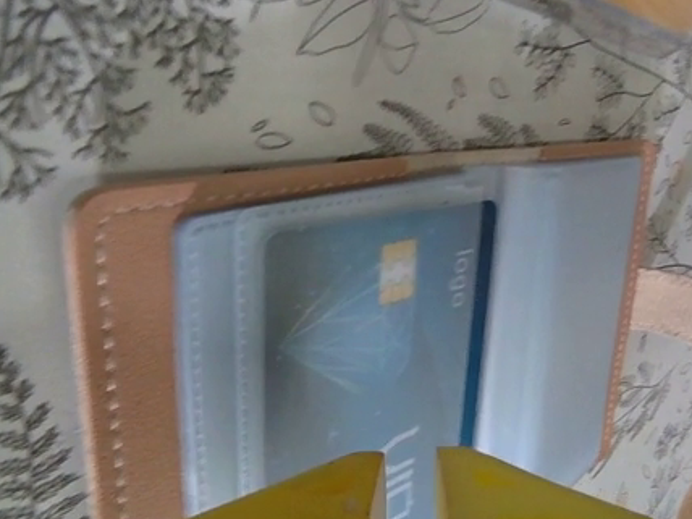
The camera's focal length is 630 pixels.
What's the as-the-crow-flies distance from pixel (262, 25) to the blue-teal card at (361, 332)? 2.0 inches
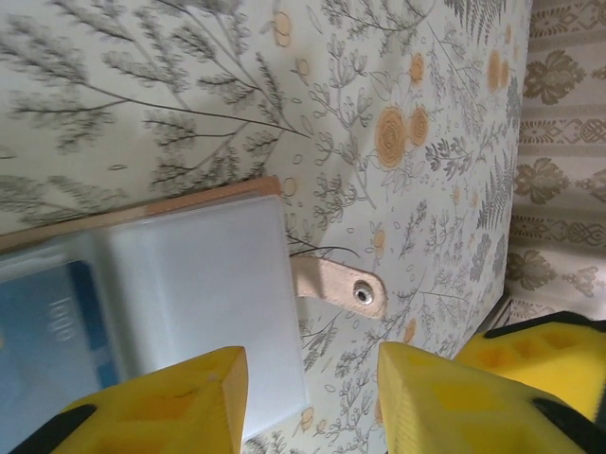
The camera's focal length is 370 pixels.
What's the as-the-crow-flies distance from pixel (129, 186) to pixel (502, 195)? 18.3 inches
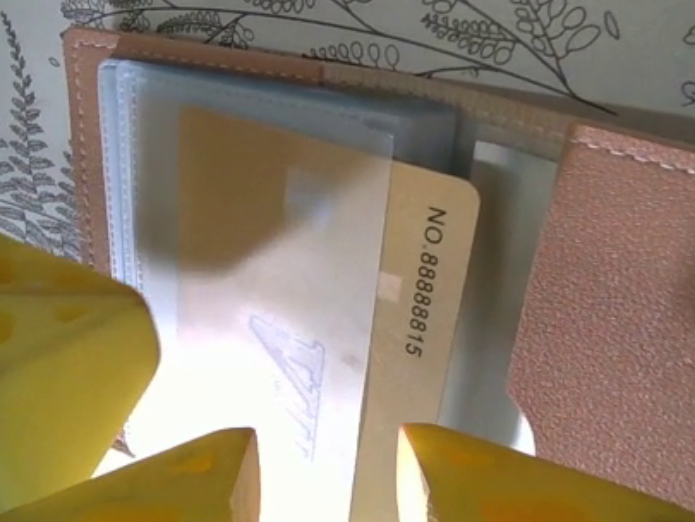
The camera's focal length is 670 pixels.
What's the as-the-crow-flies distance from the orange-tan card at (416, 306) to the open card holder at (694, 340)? 1.4 inches
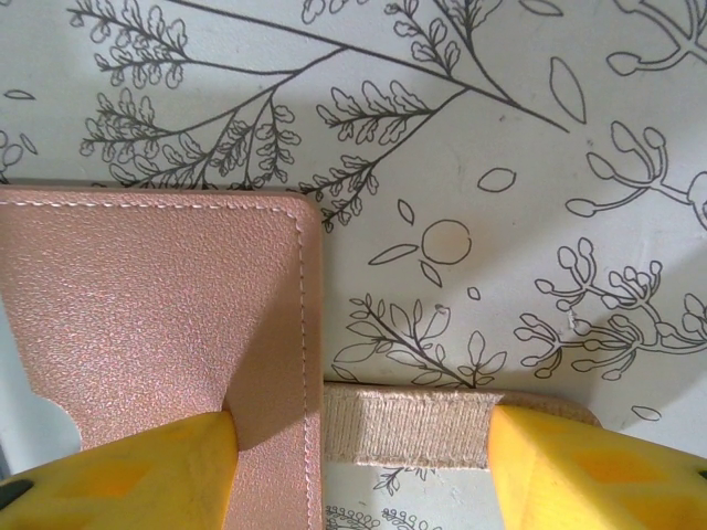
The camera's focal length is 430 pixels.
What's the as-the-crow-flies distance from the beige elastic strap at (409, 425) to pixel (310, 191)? 2.2 inches
